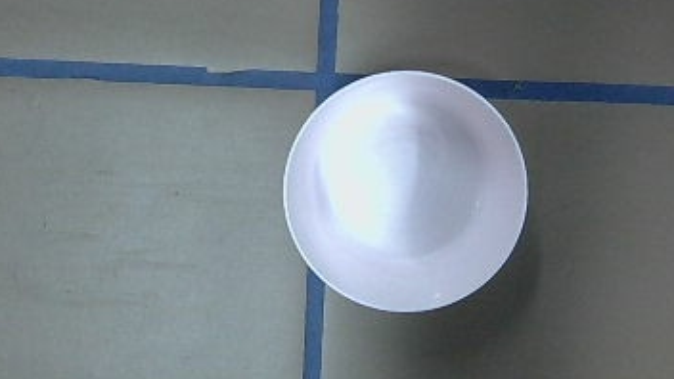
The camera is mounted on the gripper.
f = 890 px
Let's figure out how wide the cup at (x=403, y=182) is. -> 12.0 cm
